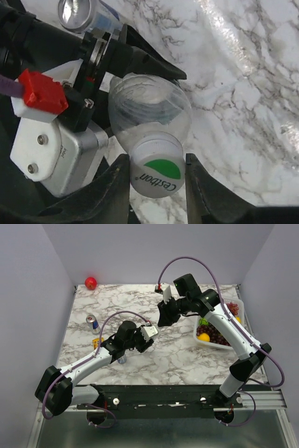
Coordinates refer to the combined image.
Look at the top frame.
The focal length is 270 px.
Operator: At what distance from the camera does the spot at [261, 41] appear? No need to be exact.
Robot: About 0.38 meters.
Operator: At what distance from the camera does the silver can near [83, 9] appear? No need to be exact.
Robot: About 0.32 meters.
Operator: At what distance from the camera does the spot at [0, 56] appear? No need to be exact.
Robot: About 0.20 meters.
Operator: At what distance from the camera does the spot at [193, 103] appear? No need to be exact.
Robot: About 0.41 meters.
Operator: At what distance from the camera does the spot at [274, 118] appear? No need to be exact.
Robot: About 0.37 meters.
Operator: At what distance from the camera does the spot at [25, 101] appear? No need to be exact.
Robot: About 0.12 meters.
